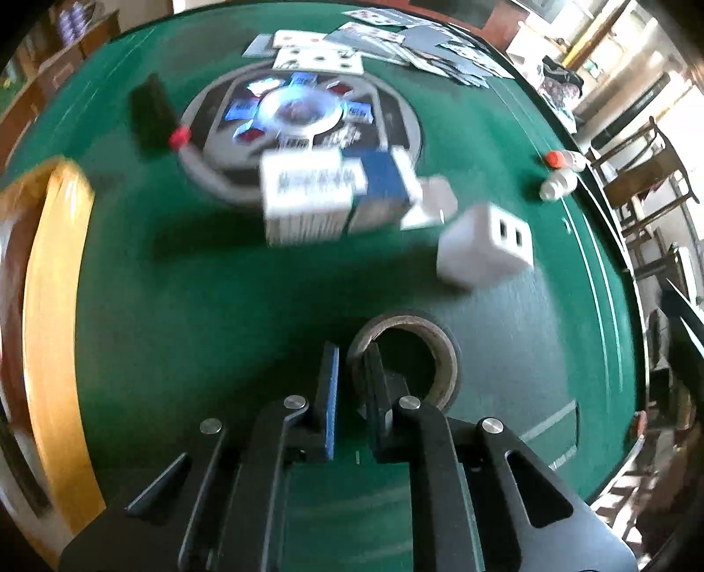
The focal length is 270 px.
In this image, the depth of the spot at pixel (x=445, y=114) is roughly 0.204 m.
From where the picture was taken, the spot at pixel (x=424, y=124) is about 0.192 m away.
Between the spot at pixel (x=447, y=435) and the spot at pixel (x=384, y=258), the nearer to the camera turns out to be the spot at pixel (x=447, y=435).
